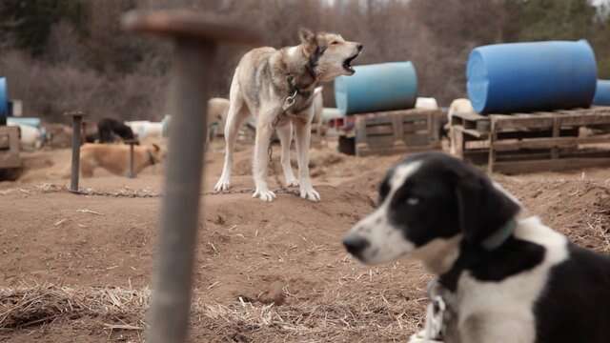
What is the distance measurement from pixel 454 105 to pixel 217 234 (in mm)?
12306

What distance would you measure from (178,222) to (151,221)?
5370 millimetres

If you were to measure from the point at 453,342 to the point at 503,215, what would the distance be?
1.50ft

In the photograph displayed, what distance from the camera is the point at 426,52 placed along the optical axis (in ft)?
118

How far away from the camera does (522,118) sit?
38.9ft

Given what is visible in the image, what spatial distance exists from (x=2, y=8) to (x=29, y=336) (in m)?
34.5

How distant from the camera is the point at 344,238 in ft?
7.32

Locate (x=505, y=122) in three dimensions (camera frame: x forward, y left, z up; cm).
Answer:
(1186, -323, 79)

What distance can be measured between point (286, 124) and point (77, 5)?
31.3 meters

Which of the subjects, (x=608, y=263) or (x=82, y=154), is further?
(x=82, y=154)

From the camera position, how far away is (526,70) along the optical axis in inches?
486

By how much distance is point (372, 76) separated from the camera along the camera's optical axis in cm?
1655

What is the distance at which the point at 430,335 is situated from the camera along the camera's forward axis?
2465mm

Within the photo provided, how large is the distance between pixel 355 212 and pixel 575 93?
6410 mm

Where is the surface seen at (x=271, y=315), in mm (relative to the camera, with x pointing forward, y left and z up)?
(4102, 188, -804)

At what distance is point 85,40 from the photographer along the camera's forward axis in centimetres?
3650

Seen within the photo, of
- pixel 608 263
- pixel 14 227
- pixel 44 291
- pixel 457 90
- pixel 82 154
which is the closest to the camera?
pixel 608 263

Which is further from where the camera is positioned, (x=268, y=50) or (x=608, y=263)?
(x=268, y=50)

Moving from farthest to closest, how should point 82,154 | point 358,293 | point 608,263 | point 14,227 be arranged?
point 82,154, point 14,227, point 358,293, point 608,263

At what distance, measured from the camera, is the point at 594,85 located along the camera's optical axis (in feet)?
40.7

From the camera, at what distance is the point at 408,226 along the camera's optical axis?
7.36ft

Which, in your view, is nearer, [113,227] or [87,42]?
[113,227]

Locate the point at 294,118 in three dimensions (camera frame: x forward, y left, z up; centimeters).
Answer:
(786, 11, 56)
